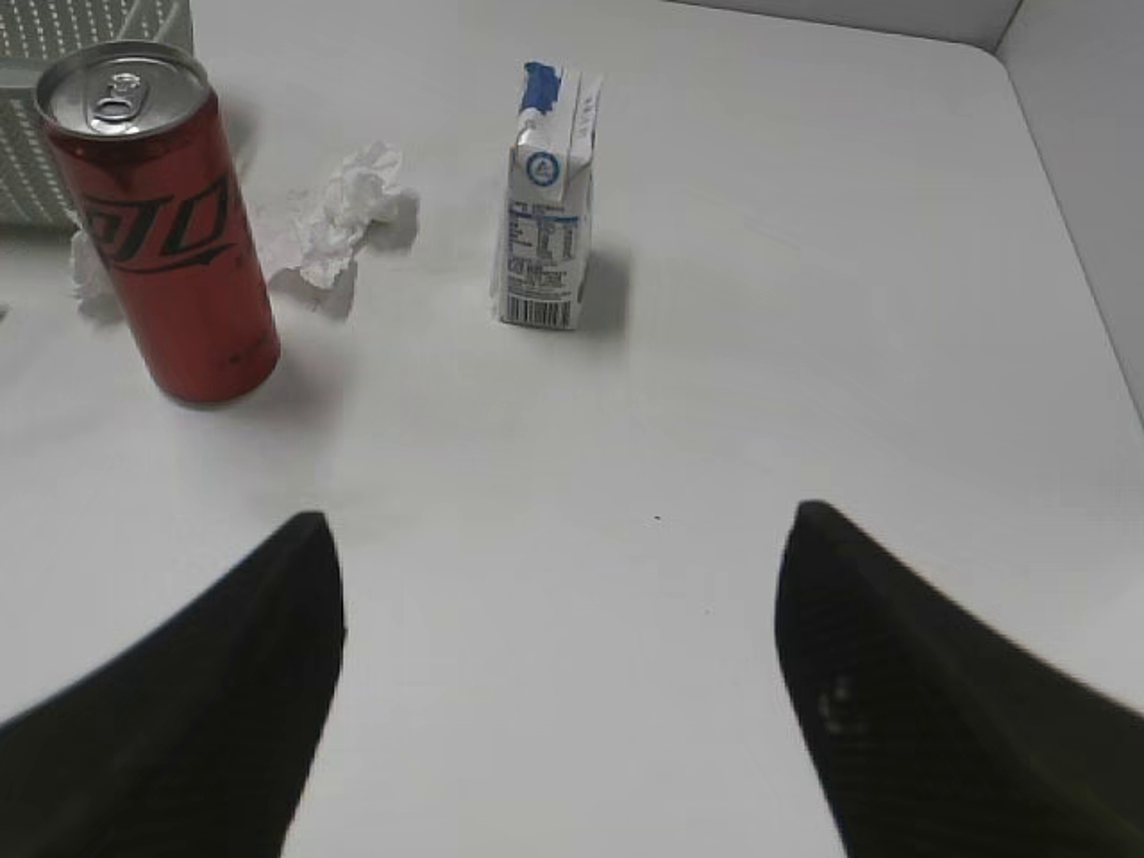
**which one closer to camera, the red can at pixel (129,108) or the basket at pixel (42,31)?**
the red can

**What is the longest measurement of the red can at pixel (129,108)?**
14.2cm

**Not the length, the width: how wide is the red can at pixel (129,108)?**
5.1cm

